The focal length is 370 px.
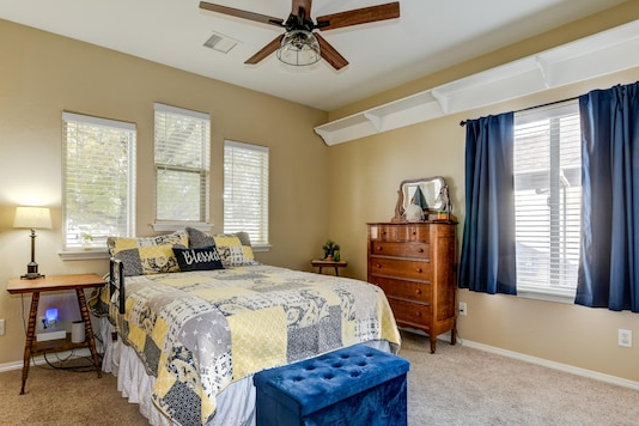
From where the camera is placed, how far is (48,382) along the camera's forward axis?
2.71 meters

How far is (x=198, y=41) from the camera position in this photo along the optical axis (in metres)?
3.46

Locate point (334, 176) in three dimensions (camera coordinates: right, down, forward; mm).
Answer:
(207, -533, 5454)

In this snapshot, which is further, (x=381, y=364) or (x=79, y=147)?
(x=79, y=147)

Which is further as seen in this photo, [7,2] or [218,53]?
[218,53]

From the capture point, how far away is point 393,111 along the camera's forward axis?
15.0 ft

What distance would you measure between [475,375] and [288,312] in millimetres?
1849

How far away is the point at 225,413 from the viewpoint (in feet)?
6.14

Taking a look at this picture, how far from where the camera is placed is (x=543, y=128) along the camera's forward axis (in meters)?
3.45

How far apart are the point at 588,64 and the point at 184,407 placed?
3839 millimetres

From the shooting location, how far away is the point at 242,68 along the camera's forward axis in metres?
4.06

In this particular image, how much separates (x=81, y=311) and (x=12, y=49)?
233 cm

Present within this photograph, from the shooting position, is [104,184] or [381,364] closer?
[381,364]

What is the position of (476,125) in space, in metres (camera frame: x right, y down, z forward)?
(1.57, -0.88, 3.81)

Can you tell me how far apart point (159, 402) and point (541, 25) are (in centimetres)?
405

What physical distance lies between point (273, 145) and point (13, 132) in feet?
8.96

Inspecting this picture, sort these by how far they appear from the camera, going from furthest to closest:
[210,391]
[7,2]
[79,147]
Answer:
[79,147] → [7,2] → [210,391]

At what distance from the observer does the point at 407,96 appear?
4.43m

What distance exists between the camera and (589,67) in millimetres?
3159

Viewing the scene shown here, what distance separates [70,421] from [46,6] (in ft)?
10.1

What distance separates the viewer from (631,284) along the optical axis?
2820mm

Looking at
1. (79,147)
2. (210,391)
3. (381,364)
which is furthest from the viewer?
(79,147)

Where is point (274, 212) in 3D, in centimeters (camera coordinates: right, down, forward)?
(-61, -1, 487)
